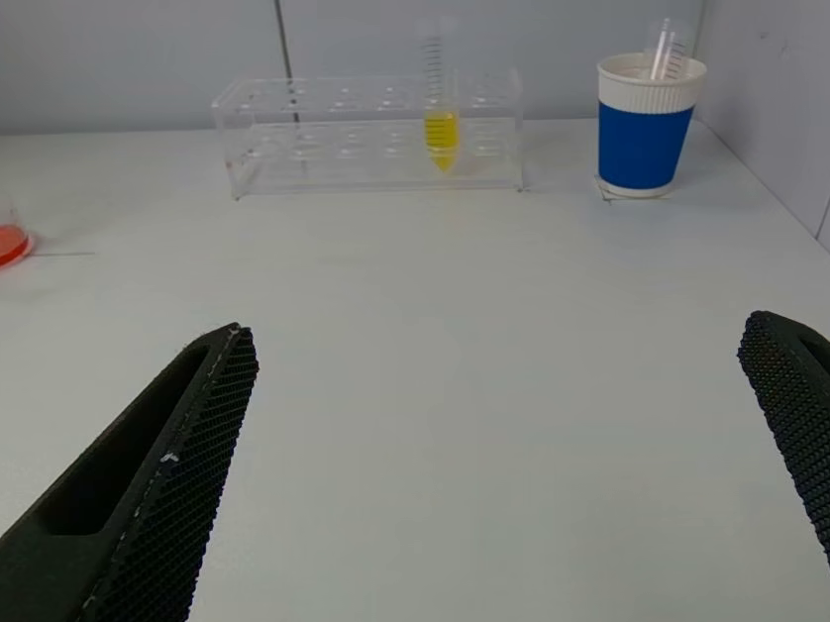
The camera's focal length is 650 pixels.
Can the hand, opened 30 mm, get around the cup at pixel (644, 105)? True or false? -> false
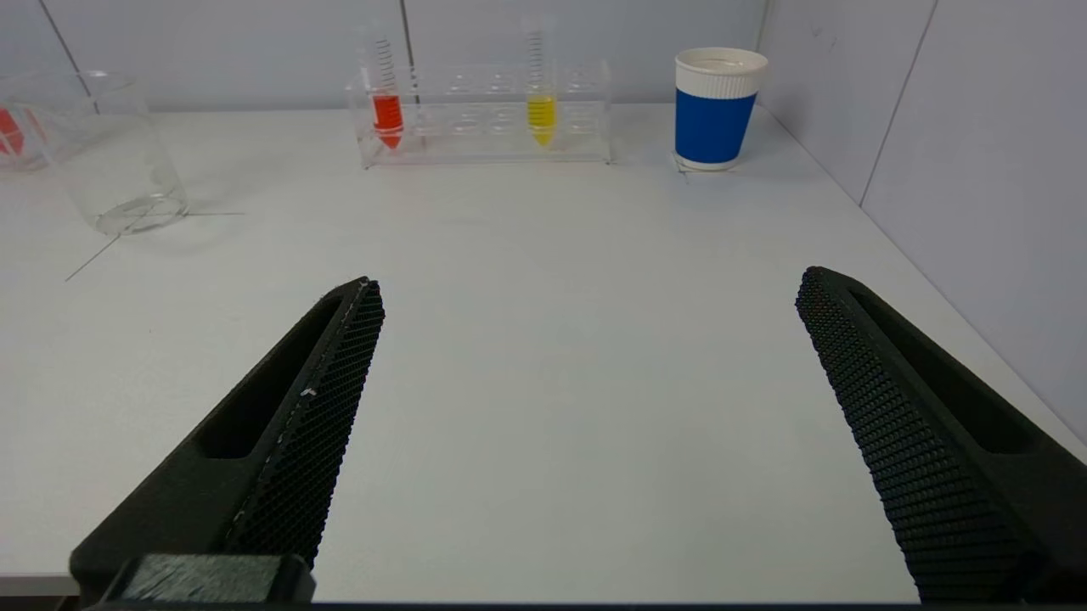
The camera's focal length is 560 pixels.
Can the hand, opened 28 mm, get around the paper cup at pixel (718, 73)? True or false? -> false
